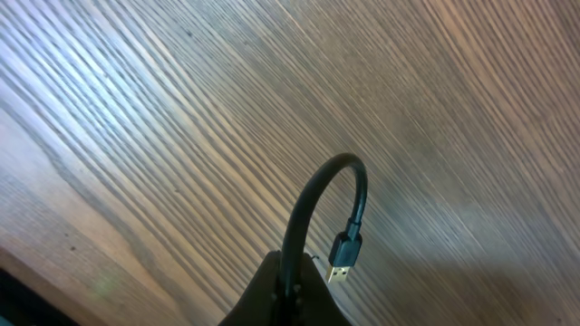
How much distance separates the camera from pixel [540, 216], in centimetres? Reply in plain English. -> The range from the camera to pixel [540, 216] is 18.9 centimetres.
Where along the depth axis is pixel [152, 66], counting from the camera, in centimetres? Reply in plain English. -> The camera sees pixel [152, 66] at a depth of 17.2 centimetres.
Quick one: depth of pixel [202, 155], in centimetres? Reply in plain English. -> The camera is separated from pixel [202, 155] by 18.9 centimetres.
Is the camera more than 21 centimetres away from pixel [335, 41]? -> No
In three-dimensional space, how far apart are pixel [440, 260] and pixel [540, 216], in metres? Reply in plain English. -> From pixel [440, 260] to pixel [540, 216] it is 0.068 metres.
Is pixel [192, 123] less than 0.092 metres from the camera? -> No
